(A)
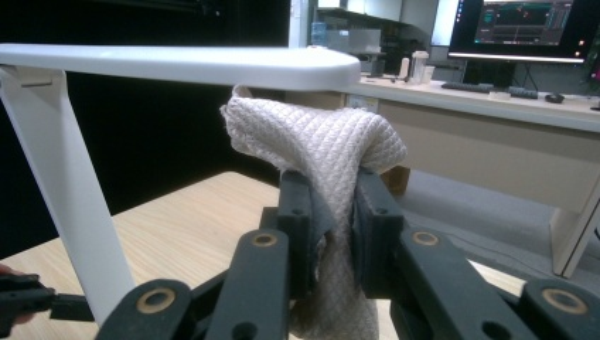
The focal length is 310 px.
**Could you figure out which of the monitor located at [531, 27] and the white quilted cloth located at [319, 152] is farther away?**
the monitor

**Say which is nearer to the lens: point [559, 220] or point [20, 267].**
point [20, 267]

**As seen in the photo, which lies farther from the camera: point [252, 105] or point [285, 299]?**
point [252, 105]

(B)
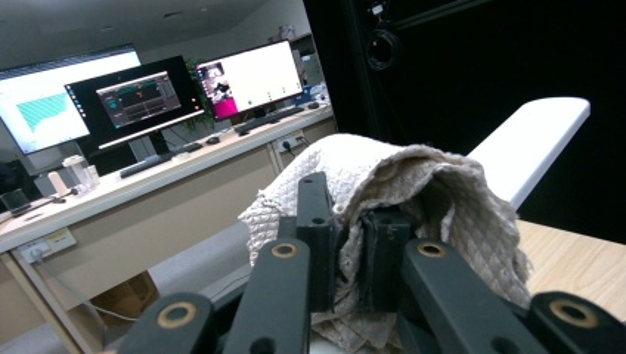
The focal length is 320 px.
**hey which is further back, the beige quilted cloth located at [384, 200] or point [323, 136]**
point [323, 136]

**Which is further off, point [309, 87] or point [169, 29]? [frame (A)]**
point [169, 29]

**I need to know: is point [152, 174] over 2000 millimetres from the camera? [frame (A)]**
no

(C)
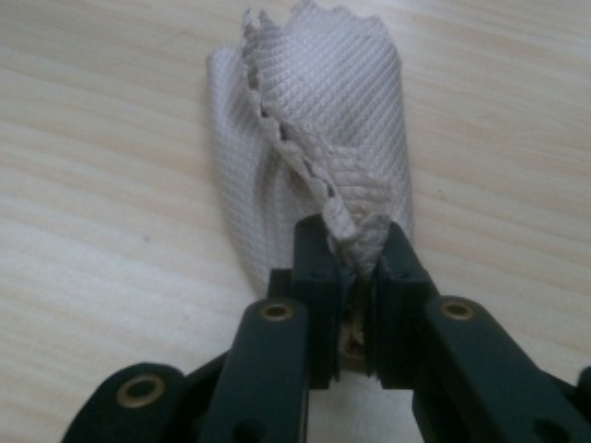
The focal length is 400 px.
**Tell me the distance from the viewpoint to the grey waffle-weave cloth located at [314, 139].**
around 105 millimetres

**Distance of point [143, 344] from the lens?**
around 113 millimetres

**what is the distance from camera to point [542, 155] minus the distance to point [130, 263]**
around 31 millimetres

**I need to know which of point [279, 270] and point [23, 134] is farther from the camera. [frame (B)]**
point [23, 134]

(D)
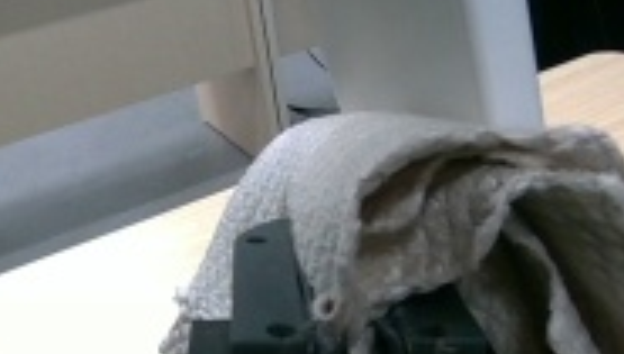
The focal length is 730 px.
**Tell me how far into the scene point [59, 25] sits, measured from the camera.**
around 1566 millimetres

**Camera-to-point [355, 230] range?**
around 86 millimetres

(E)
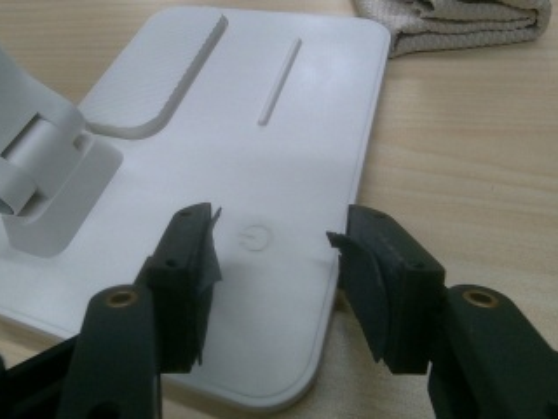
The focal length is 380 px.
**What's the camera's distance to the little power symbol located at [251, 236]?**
around 117 millimetres

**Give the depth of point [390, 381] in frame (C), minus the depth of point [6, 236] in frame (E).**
-45 millimetres

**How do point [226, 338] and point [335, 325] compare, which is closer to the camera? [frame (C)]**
point [335, 325]

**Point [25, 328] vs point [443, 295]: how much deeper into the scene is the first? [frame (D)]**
around 368 millimetres

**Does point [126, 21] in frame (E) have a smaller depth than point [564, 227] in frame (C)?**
no

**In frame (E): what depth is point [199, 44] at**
around 168 millimetres

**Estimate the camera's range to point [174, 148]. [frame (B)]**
around 1891 millimetres

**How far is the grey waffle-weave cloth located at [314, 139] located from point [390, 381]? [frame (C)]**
around 61 millimetres

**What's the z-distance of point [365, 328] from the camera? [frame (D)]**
around 85 millimetres

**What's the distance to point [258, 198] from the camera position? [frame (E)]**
around 125 millimetres

